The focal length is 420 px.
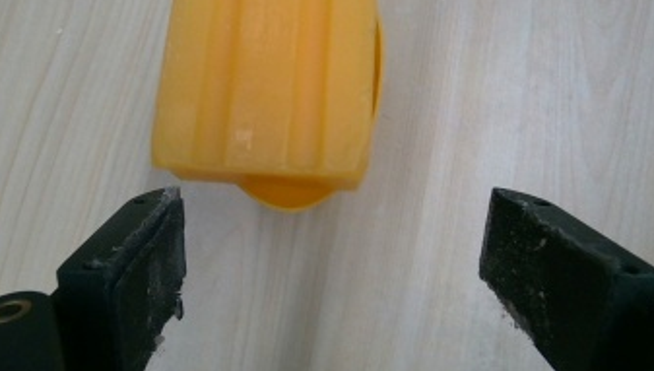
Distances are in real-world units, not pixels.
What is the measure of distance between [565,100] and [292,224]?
0.493ft

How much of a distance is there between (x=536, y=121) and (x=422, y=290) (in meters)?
0.10

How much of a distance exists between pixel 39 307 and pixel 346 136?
92mm

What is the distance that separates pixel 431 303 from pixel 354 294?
0.04 m

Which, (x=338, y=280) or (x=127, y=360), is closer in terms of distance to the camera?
(x=127, y=360)

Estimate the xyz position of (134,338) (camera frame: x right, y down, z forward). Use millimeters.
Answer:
(-33, 26, 70)

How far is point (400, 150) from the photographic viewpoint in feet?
0.71

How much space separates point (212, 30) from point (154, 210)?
0.08m

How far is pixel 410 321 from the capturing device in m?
0.20

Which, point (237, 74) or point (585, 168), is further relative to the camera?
point (585, 168)

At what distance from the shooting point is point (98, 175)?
0.22 metres

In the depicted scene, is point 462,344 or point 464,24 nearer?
point 462,344

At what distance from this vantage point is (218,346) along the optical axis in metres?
0.20

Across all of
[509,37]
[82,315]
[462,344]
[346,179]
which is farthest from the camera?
[509,37]

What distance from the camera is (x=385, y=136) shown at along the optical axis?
0.718 feet

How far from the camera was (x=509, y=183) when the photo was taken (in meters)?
0.21

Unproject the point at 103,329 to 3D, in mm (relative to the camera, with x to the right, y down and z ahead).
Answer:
(-35, 23, 64)

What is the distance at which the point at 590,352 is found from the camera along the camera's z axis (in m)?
0.07

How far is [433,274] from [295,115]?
0.376 ft

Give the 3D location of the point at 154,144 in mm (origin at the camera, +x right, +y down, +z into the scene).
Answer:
(-56, -13, 133)

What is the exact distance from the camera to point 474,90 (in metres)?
0.22

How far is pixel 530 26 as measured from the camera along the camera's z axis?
0.23 metres

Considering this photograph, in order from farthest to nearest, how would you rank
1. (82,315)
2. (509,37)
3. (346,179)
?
1. (509,37)
2. (346,179)
3. (82,315)
